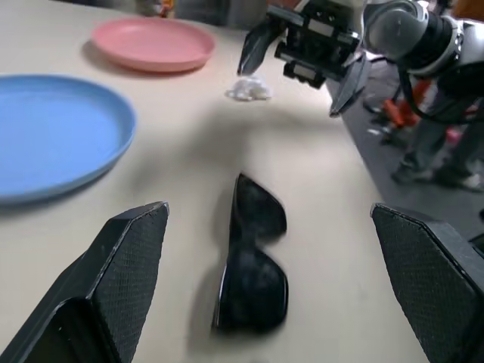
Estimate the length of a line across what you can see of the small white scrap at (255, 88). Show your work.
True size ≈ 5.4 cm
Edge pixels: (232, 88), (268, 88)
Size in the image = 268 − 232 = 36 px
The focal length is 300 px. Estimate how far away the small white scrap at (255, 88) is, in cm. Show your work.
Depth = focal length × true size ÷ size in the image = 300 × 5.4 ÷ 36 = 45.0 cm
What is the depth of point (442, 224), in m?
0.075
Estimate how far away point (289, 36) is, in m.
0.256
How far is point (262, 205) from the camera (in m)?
0.240
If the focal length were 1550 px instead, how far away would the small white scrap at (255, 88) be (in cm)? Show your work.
Depth = focal length × true size ÷ size in the image = 1550 × 5.4 ÷ 36 = 232.5 cm
